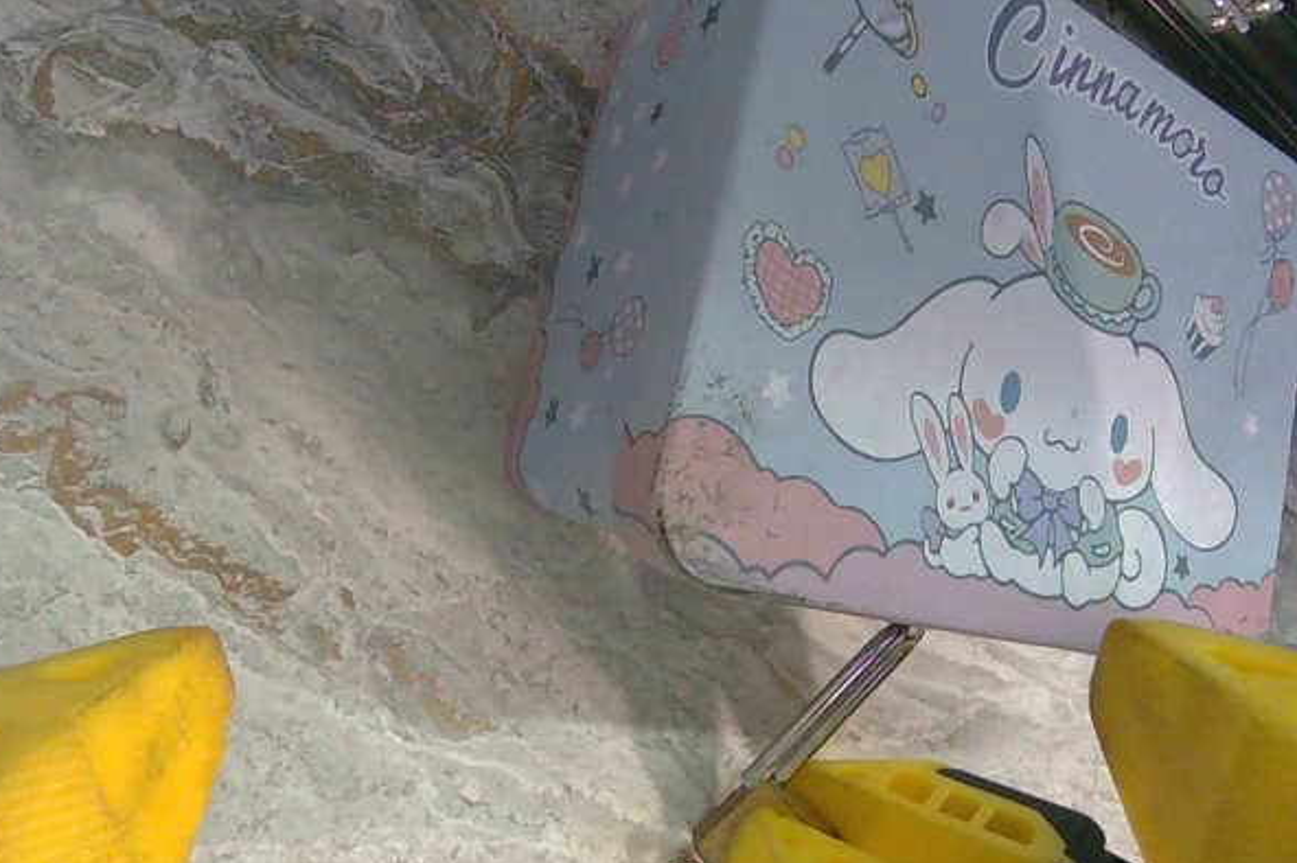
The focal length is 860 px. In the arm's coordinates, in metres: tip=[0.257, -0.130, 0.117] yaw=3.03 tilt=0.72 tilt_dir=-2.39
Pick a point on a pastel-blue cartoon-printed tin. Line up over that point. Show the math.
Pastel-blue cartoon-printed tin: at (919, 217)
Spot straight below the gripper: (416, 546)
Gap right in the image ≈ 0.069 m
Gap up in the image ≈ 0.063 m
Image right, in the arm's axes = (cos(yaw), sin(yaw)) = (cos(3.03), sin(3.03)) = (-0.994, 0.111)
Image up, in the arm's axes = (-sin(yaw), cos(yaw)) = (-0.111, -0.994)
Move = gap right · image right + gap up · image up = 0.069 · (-0.994, 0.111) + 0.063 · (-0.111, -0.994) = (-0.076, -0.055) m
New position = tip + move = (0.257, -0.130) + (-0.076, -0.055) = (0.181, -0.185) m
Distance to move = √((-0.076)² + (-0.055)²) = 0.094 m
Lined up before moving (within 0.02 m)? 0.094 ≥ 0.02, so no
